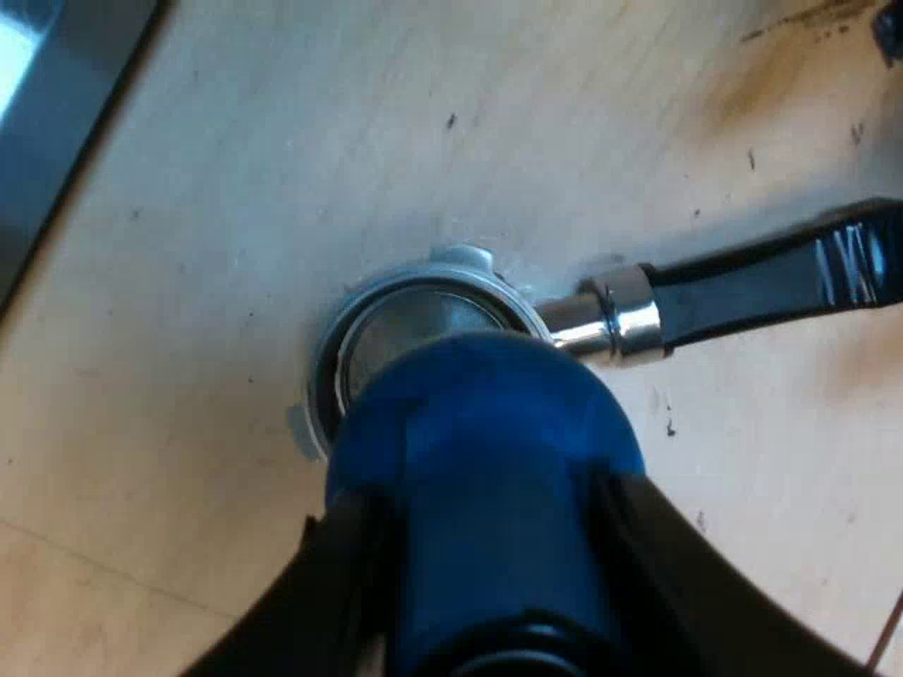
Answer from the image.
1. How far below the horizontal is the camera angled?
Roughly 85 deg.
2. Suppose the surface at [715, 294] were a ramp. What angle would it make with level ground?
Roughly 4 deg.
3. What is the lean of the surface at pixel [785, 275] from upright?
Roughly 82 deg.
